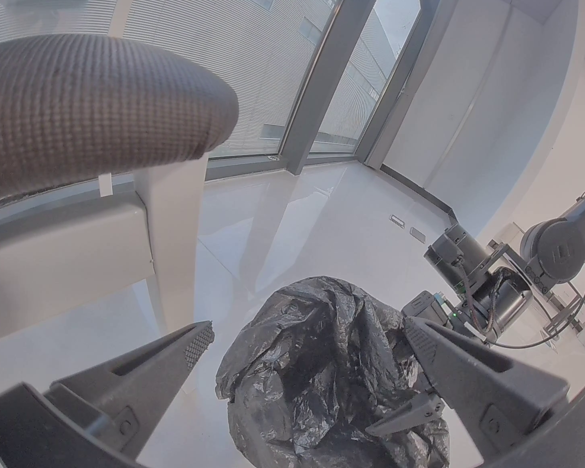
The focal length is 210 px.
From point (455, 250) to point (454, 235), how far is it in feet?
0.07

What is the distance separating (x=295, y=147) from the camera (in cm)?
114.6

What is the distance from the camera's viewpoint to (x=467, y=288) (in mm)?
161

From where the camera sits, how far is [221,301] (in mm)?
479

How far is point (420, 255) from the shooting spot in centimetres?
98.4

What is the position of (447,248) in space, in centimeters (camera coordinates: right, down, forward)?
(15.1, 1.6, 17.3)

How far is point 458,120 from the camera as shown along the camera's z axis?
159.0 centimetres

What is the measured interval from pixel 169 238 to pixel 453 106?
2.61 metres

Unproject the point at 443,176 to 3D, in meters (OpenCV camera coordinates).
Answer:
(1.659, -0.620, 1.898)

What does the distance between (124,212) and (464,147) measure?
2613 millimetres

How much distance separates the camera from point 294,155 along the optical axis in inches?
45.41

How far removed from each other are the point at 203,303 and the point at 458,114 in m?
2.61

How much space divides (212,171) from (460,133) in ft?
7.75

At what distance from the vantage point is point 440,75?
148.0 cm

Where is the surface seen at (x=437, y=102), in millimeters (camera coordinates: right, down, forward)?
(1506, -1357, 1626)

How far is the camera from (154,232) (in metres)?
0.09

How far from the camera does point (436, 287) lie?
0.83 meters
